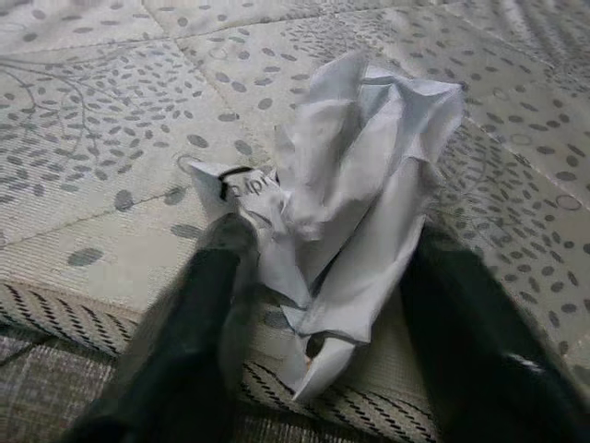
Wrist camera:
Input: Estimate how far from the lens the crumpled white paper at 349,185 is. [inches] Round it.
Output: Roughly 3 inches from the viewpoint.
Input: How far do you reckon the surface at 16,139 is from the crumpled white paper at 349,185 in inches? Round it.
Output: Just about 4 inches.
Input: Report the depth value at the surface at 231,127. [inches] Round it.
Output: The camera is 5 inches from the surface at 231,127.
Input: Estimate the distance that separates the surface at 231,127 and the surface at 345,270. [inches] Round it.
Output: That's roughly 3 inches.
